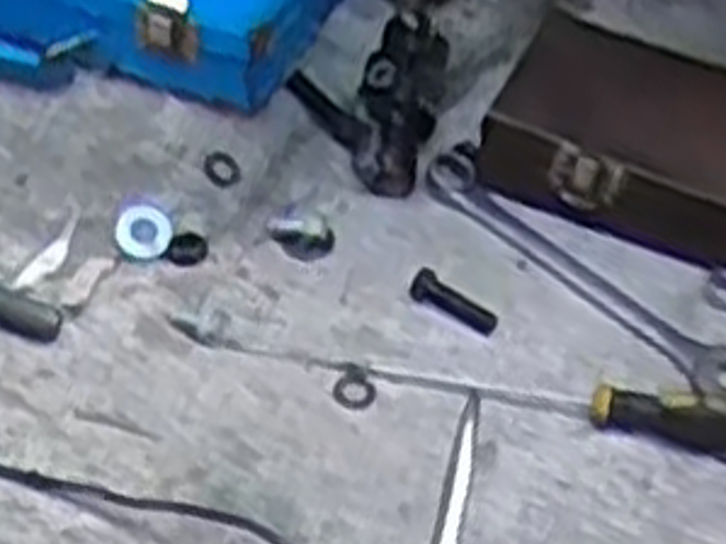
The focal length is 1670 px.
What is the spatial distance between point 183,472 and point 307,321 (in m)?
0.110

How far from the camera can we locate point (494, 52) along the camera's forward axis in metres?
0.994

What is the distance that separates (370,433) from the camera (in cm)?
76.4

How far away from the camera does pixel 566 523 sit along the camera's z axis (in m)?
0.728

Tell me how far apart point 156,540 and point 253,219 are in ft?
0.696

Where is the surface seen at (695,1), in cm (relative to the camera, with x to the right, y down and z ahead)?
(21.1, -17.2, 106.5)

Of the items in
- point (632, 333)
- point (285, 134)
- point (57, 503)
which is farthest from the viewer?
point (285, 134)

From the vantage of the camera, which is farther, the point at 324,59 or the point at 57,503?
the point at 324,59

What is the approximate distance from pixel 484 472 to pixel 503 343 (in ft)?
0.275

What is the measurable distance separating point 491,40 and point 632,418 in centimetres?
31.3

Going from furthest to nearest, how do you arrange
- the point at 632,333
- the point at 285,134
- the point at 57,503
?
the point at 285,134, the point at 632,333, the point at 57,503

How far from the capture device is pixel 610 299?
0.839m

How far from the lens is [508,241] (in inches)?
34.32

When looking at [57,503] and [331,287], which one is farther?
[331,287]

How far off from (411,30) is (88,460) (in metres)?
0.313

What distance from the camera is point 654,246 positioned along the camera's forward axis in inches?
33.91

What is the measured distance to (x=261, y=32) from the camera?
863 millimetres

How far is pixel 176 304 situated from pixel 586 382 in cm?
20.1

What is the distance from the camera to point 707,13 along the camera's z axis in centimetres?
105.8

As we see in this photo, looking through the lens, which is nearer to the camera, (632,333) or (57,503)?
(57,503)

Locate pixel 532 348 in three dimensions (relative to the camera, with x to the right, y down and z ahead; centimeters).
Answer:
(8.2, 3.7, 80.5)

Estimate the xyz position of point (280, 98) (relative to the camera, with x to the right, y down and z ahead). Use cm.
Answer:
(-4.4, -9.3, 91.3)

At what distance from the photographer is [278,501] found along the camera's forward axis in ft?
2.379
